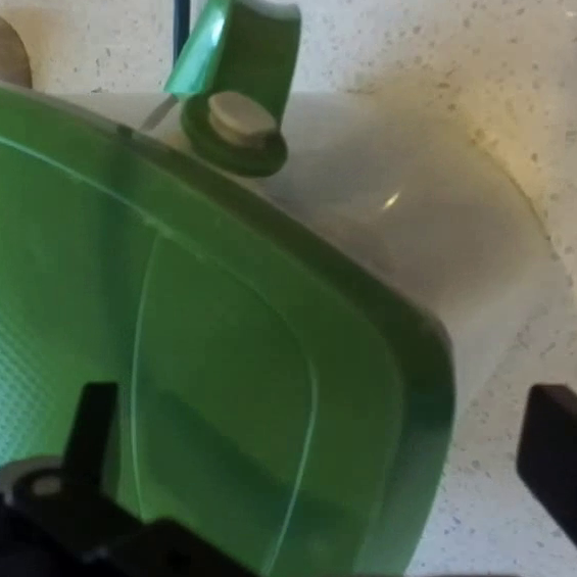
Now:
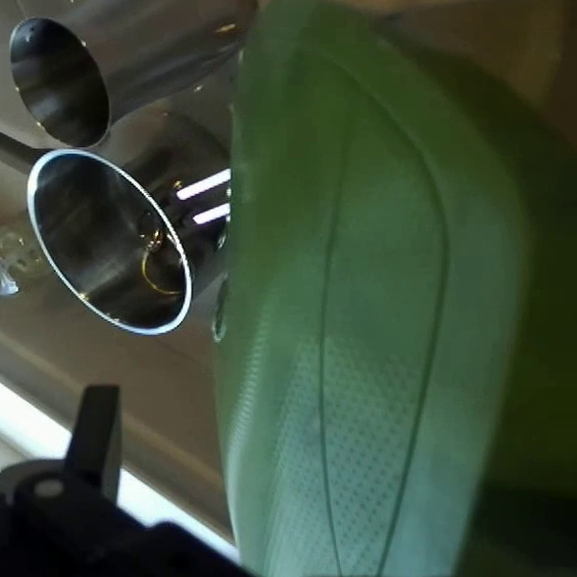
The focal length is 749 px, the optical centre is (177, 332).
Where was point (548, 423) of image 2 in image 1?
on the gripper
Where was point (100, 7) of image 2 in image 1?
out of view
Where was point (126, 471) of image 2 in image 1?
out of view
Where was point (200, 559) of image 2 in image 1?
on the gripper
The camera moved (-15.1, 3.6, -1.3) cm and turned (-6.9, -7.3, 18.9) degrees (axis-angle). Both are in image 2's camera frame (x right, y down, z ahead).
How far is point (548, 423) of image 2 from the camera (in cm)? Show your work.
Same point in image 1: it moves with the camera, so can't triangulate
Estimated depth ≈ 12.1 cm
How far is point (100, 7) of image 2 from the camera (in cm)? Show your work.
Same point in image 1: out of view, so can't triangulate
Estimated depth ≈ 45.4 cm
